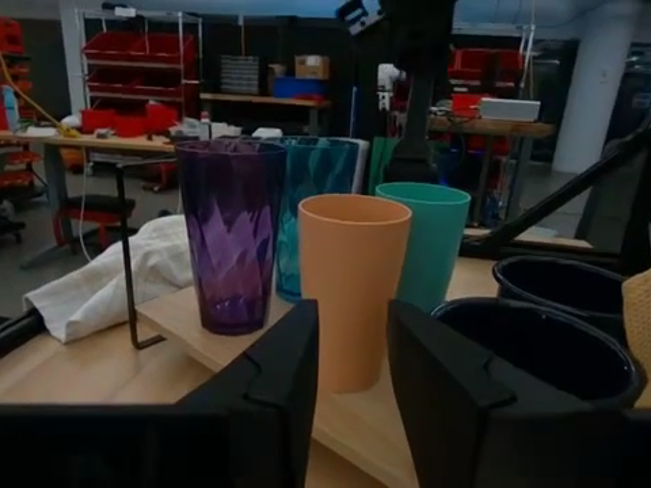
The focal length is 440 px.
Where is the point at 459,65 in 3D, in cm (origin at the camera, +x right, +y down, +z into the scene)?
(130.0, -173.8, 429.2)

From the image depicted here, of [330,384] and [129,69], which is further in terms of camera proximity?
[129,69]

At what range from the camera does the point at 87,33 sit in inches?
210.18

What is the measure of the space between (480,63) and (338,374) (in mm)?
4620

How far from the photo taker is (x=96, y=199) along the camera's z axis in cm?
305.9

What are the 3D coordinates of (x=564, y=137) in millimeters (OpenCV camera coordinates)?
(2716, -1209, 4995)

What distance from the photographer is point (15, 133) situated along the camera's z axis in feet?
8.240

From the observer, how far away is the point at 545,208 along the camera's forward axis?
0.710m

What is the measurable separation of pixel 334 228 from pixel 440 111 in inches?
99.62

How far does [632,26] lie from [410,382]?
19.760ft

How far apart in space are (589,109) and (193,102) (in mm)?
4486

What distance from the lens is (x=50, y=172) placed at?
9.455 ft

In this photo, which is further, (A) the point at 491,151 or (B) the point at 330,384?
(A) the point at 491,151

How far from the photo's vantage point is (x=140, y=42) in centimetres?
508.9

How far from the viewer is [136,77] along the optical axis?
5.220 metres

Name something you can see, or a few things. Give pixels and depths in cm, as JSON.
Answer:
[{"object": "orange cup", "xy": [353, 283], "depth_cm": 27.9}, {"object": "raised light-wood shelf", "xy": [176, 315], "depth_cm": 41.5}]

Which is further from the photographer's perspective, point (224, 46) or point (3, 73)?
point (224, 46)

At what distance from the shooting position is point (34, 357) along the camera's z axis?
0.409 metres
